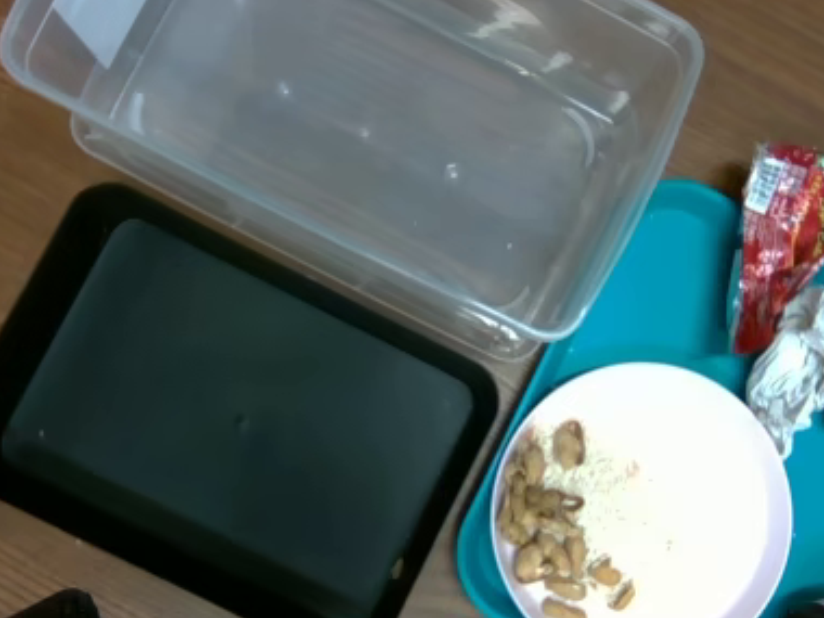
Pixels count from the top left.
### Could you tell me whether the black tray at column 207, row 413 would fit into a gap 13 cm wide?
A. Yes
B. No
B. No

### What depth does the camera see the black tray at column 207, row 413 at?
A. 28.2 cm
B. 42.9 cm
B. 42.9 cm

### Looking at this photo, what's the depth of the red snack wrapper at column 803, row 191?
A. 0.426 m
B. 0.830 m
A. 0.426 m

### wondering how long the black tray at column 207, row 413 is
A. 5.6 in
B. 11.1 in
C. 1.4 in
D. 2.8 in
B. 11.1 in

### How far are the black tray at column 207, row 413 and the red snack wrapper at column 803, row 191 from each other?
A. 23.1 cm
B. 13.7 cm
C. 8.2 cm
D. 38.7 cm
D. 38.7 cm

